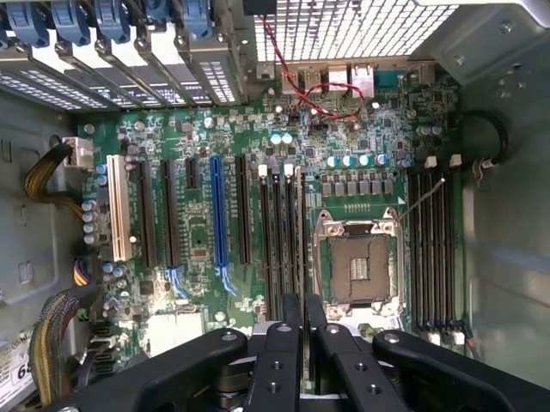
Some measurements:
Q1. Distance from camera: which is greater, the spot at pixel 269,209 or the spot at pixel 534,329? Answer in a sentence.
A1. The spot at pixel 269,209 is the more distant one.

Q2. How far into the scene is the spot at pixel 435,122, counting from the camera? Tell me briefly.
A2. Close to 29 centimeters.

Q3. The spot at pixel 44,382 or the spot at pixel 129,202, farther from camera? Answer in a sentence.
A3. The spot at pixel 129,202 is the farther one.

